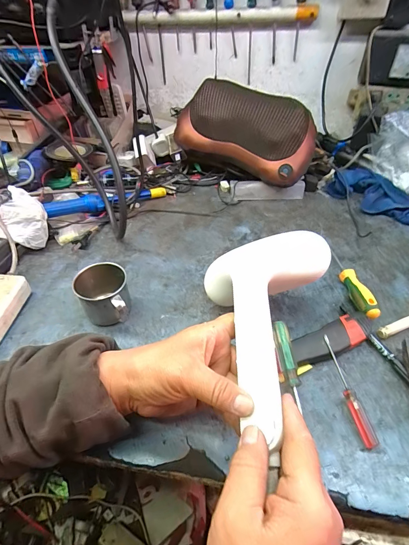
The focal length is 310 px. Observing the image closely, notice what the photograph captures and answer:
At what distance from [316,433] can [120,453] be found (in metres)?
0.202

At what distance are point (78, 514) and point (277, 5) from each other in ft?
4.611

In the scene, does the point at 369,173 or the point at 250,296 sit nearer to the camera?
the point at 250,296

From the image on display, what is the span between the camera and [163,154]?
30.54 inches

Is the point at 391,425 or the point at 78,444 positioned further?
the point at 391,425

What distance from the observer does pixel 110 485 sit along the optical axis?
96.8 cm

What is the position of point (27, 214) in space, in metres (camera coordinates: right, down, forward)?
(-0.304, -0.101, 0.538)

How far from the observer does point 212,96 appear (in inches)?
25.77

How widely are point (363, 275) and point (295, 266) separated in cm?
20.9

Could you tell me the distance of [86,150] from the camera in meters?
0.736

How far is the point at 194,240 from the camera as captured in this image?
0.574m

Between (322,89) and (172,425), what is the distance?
80.9cm

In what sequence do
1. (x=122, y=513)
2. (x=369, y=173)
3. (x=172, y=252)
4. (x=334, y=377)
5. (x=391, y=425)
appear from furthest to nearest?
(x=122, y=513), (x=369, y=173), (x=172, y=252), (x=334, y=377), (x=391, y=425)

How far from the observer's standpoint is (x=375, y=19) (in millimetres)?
635

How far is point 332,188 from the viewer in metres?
0.694

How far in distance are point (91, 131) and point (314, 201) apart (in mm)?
596

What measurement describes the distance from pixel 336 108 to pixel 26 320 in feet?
2.718

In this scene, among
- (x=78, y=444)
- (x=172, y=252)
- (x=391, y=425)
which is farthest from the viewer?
(x=172, y=252)

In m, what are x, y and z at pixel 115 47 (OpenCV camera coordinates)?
(-0.211, -0.532, 0.740)

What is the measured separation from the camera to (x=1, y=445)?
264 mm

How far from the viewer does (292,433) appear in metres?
0.230

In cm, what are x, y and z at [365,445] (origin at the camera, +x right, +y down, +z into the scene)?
(16.2, 17.4, 31.5)

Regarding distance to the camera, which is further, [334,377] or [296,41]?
[296,41]
